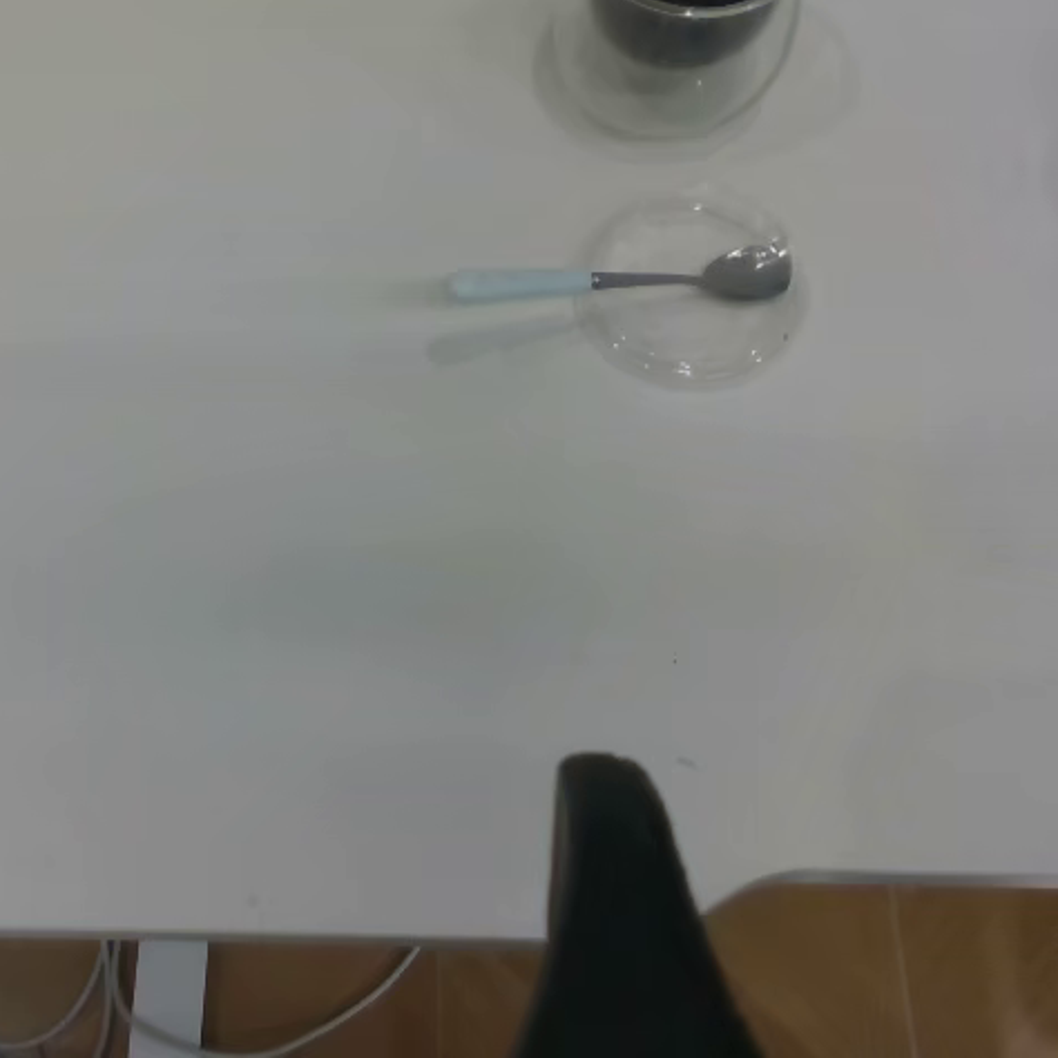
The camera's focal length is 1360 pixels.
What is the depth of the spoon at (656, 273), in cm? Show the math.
True span ≈ 13.6 cm
Opposite edges: (451, 275), (791, 273)
Apparent span = √((791 − 451)² + (275 − 273)²) = 340 px
Depth = focal length × true span / apparent span = 1360 × 13.6 / 340 = 54.4 cm
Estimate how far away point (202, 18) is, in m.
0.627
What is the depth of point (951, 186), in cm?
57.3
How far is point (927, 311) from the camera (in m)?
0.547
